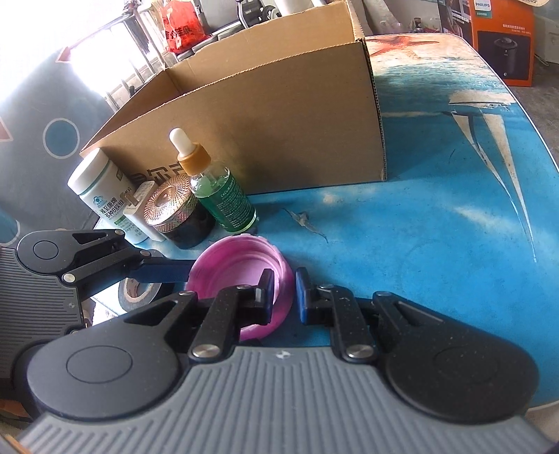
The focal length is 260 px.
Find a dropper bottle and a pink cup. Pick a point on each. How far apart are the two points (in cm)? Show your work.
Dropper bottle: at (214, 186), depth ≈ 18.2 cm
Pink cup: at (236, 261), depth ≈ 16.8 cm
Difference in the image plane ≈ 5.4 cm
Depth difference = 18.2 − 16.8 = 1.4 cm
Distance = √(difference in the image plane² + depth difference²) = √(5.4² + 1.4²) = 5.6 cm
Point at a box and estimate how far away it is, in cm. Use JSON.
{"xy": [278, 100], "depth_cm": 15.5}
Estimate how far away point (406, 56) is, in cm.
33.1
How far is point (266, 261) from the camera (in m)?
0.162
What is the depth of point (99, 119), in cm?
112.9
